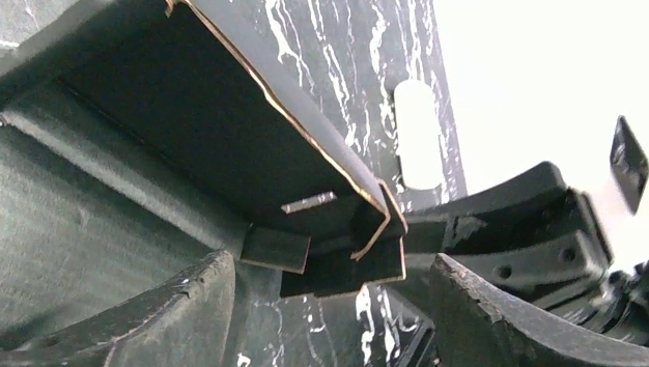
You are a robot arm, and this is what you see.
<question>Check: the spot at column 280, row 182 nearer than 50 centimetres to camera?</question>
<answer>yes</answer>
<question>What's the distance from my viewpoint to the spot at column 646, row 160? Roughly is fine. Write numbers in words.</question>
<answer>twenty centimetres</answer>
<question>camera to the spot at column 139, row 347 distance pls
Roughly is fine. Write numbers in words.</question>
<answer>eight centimetres</answer>
